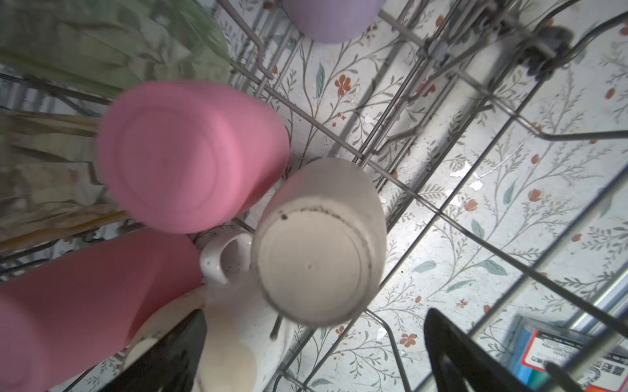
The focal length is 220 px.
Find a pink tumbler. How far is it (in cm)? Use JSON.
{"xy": [195, 147], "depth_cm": 8.6}
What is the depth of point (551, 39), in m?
0.157
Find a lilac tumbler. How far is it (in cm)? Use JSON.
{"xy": [330, 21], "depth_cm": 13.7}
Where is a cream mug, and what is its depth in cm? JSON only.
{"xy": [240, 357], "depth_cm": 13.3}
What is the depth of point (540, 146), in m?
0.201
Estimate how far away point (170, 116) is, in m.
0.083
